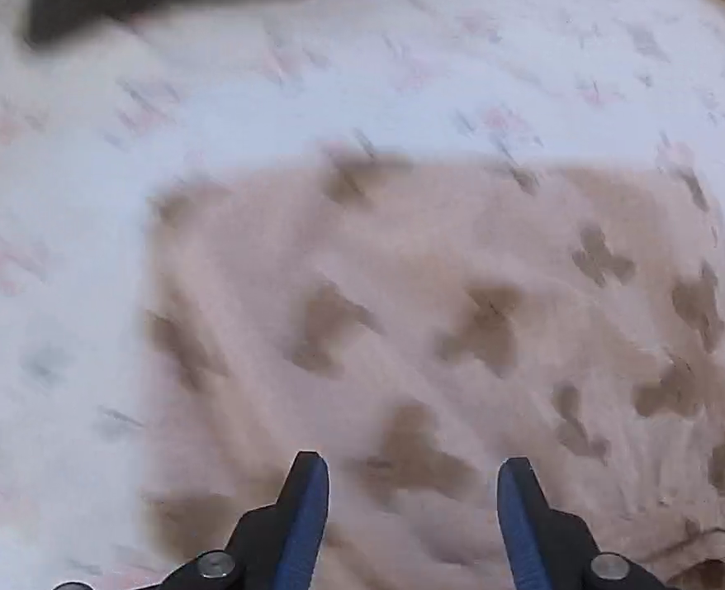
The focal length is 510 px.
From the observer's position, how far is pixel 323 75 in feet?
0.956

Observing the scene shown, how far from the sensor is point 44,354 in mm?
191

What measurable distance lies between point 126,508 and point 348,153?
201 millimetres

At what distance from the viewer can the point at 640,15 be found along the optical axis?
1.305 ft

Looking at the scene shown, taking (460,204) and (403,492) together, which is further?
(460,204)

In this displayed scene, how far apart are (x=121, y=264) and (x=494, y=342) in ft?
0.567

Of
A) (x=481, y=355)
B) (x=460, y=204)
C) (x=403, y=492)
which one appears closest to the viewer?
(x=403, y=492)

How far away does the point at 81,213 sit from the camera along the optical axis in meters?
0.226

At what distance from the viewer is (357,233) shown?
9.05 inches

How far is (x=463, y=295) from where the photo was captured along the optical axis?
0.225 m

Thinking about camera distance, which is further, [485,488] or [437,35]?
[437,35]

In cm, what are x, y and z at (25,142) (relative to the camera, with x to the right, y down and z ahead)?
(-19.8, -9.3, 24.0)

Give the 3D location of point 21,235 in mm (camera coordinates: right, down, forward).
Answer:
(-174, -34, 215)

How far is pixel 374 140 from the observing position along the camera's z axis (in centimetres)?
27.2

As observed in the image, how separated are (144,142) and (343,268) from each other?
135 millimetres

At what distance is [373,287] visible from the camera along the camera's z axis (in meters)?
0.220

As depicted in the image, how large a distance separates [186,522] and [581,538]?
14.5 centimetres

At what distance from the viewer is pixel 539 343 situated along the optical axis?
0.719ft

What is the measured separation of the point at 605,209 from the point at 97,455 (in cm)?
28.8

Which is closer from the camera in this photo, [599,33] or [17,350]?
[17,350]

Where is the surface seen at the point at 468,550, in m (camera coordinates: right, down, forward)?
(0.039, 0.097, 0.174)

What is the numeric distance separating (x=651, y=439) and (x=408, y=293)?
0.135 metres

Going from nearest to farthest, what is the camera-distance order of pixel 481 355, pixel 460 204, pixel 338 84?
1. pixel 481 355
2. pixel 460 204
3. pixel 338 84
